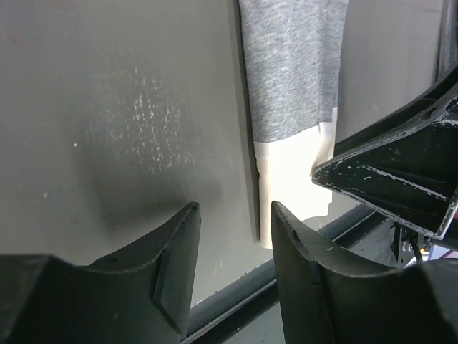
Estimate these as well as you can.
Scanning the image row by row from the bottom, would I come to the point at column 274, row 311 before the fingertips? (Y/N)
Y.
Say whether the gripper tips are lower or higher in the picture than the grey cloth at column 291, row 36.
Lower.
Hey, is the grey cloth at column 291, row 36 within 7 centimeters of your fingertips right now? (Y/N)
N.
